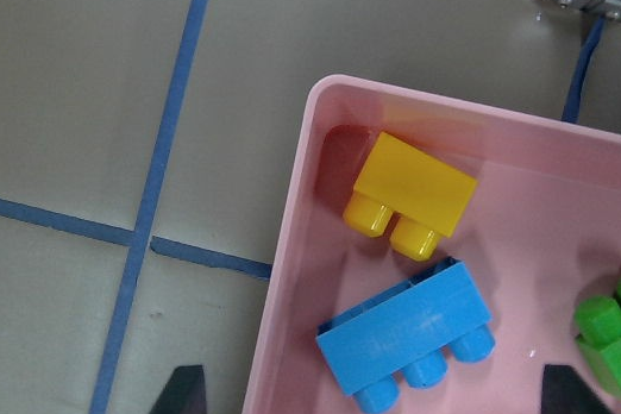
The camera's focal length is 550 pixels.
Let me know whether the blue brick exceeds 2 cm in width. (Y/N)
Y.
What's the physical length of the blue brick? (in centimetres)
9.4
